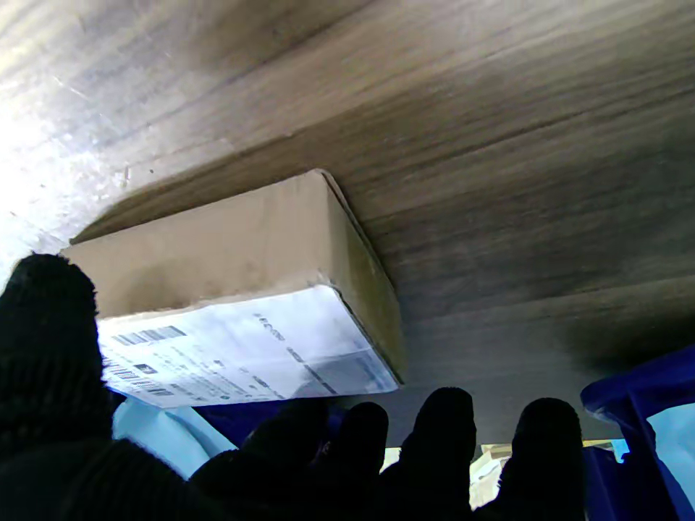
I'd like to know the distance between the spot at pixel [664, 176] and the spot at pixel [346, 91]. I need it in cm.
10.3

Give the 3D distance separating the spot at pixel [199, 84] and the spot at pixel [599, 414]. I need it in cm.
24.6

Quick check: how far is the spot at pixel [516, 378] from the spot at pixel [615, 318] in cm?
7.2

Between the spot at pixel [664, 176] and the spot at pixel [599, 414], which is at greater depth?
spot at pixel [599, 414]

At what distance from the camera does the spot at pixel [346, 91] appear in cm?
11.1

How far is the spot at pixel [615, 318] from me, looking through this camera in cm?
19.1

